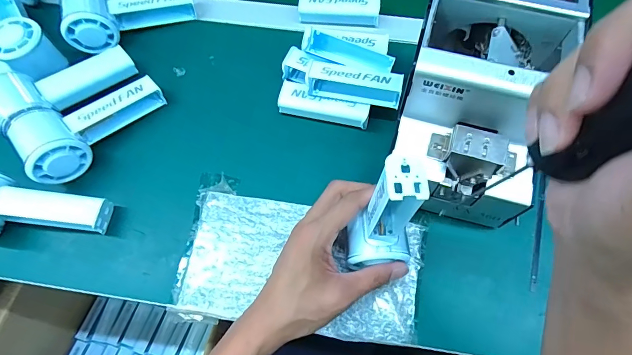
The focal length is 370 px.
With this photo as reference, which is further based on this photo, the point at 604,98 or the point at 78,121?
the point at 78,121

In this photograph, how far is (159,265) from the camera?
382mm

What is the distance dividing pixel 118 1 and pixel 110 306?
27.13 inches

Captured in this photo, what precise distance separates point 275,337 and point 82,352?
77.6cm

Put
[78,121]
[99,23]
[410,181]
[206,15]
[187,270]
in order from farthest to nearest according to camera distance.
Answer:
[206,15] > [99,23] > [78,121] > [187,270] > [410,181]

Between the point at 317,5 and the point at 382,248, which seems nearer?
the point at 382,248

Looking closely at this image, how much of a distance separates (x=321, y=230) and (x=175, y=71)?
0.296m

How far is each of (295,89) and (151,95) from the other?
16.6 centimetres

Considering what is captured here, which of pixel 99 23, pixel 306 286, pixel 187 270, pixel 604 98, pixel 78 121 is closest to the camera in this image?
pixel 604 98

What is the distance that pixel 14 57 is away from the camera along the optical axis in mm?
430

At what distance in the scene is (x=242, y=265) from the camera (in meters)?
0.369

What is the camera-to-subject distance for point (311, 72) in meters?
0.394

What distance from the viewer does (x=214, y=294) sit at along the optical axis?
365 mm

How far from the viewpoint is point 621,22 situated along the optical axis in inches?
4.63

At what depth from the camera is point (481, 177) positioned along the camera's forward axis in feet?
0.999

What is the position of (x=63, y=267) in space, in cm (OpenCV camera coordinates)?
(-26.1, 9.4, 39.9)

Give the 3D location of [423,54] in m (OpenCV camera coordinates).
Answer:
(0.082, -0.093, 0.280)

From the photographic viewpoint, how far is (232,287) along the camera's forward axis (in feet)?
1.191

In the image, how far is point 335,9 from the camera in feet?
1.555

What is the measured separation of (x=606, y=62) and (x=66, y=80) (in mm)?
497

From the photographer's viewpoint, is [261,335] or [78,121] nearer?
[261,335]

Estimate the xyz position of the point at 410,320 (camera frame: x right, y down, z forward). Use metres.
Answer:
(0.089, 0.134, 0.343)

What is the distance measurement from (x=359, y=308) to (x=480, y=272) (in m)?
0.126
